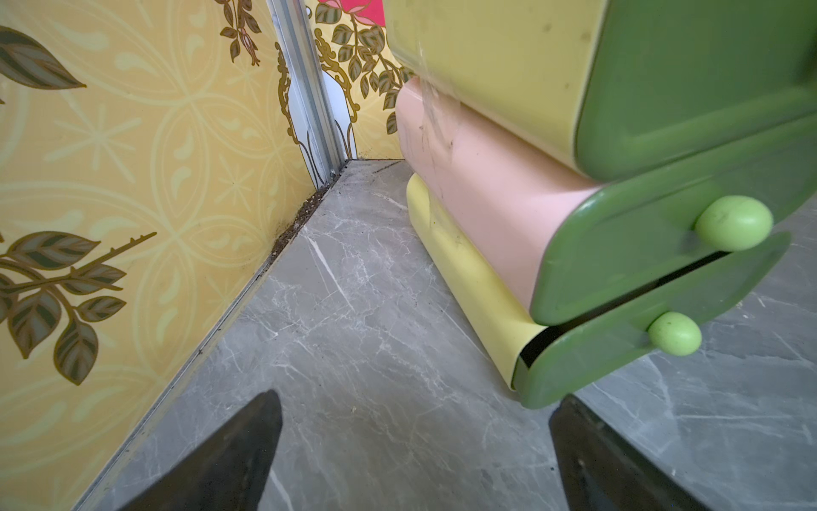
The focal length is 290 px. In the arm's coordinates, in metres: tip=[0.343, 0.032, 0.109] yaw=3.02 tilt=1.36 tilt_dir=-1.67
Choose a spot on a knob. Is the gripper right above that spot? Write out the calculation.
Knob: pixel (673, 332)
Where the gripper would land: (429, 498)
Offset right in the image ≈ 0.147 m
Offset up in the image ≈ 0.056 m
Image right, in the arm's axes = (cos(yaw), sin(yaw)) = (cos(3.02), sin(3.02)) = (-0.993, 0.121)
Image up, in the arm's axes = (-sin(yaw), cos(yaw)) = (-0.121, -0.993)
Move = offset right × image right + offset up × image up = 0.147 × (-0.993, 0.121) + 0.056 × (-0.121, -0.993) = (-0.153, -0.038) m
New position = tip + move = (0.343, 0.032) + (-0.153, -0.038) = (0.190, -0.006) m
Distance to move = √((-0.153)² + (-0.038)²) = 0.158 m
Lined up (within 0.02 m)? 0.158 ≥ 0.02, so no
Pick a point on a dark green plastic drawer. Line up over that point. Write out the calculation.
Dark green plastic drawer: pixel (608, 341)
Where the gripper would land: (429, 498)
Offset right in the image ≈ 0.108 m
Offset up in the image ≈ 0.051 m
Image right, in the arm's axes = (cos(yaw), sin(yaw)) = (cos(3.02), sin(3.02)) = (-0.993, 0.121)
Image up, in the arm's axes = (-sin(yaw), cos(yaw)) = (-0.121, -0.993)
Move = offset right × image right + offset up × image up = 0.108 × (-0.993, 0.121) + 0.051 × (-0.121, -0.993) = (-0.113, -0.038) m
New position = tip + move = (0.343, 0.032) + (-0.113, -0.038) = (0.230, -0.006) m
Distance to move = √((-0.113)² + (-0.038)²) = 0.119 m
Already lined up (within 0.02 m)? 0.119 ≥ 0.02, so no
